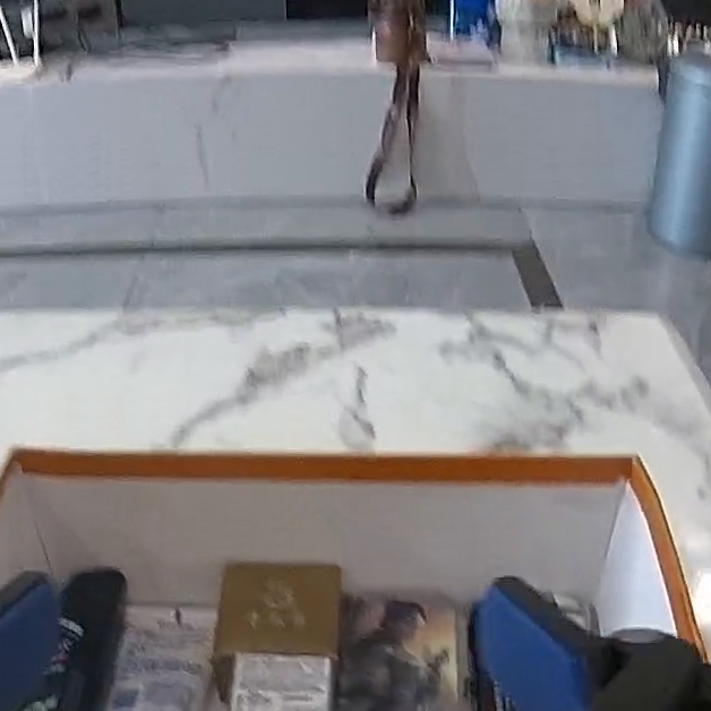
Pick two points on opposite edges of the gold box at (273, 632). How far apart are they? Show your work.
Physical size ≈ 5.8 cm
Endpoints: (215, 632), (340, 632)
Apparent size = 340 − 215 = 125 px
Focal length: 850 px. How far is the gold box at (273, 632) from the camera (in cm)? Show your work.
Depth = focal length × physical size ÷ apparent size = 850 × 5.8 ÷ 125 = 39.4 cm
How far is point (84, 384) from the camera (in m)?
0.628
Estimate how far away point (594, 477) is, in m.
0.367
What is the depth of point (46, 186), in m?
1.867
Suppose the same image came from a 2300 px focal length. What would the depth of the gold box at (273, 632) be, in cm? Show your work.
Depth = focal length × physical size ÷ apparent size = 2300 × 5.8 ÷ 125 = 106.7 cm
